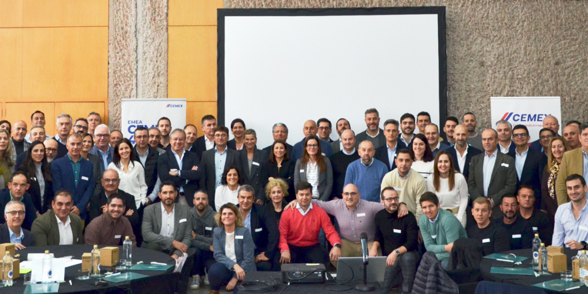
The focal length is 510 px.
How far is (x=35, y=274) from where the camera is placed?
3184mm

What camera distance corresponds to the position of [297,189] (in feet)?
16.9

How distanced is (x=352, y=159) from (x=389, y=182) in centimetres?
63

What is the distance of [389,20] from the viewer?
7.61 m

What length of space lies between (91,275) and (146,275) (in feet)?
1.16

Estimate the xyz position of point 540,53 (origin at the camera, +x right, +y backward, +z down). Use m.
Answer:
(3.70, -7.70, -1.40)

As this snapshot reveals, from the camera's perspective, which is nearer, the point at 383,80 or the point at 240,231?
the point at 240,231

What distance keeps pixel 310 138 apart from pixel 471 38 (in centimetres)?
370

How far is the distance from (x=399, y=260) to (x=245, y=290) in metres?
1.94

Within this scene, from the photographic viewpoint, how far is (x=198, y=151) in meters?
6.35

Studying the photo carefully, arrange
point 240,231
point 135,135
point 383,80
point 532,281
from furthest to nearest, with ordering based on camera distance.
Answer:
1. point 383,80
2. point 135,135
3. point 240,231
4. point 532,281

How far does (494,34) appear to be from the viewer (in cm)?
775

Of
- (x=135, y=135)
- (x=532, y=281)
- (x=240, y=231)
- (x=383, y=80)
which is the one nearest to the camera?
(x=532, y=281)

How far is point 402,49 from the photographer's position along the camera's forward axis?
7.57 m

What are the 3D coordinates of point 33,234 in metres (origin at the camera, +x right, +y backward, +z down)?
(-2.30, -4.54, 0.77)

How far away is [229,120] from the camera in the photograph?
758 cm

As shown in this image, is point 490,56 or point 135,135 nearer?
point 135,135

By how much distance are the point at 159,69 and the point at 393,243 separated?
484cm

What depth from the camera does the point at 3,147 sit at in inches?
204

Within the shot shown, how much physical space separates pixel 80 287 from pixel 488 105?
21.3 ft

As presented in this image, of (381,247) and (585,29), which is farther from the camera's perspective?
(585,29)

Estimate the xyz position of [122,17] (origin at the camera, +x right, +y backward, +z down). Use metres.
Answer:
(-2.68, -8.00, -2.02)

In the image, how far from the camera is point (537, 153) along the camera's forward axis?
546 centimetres
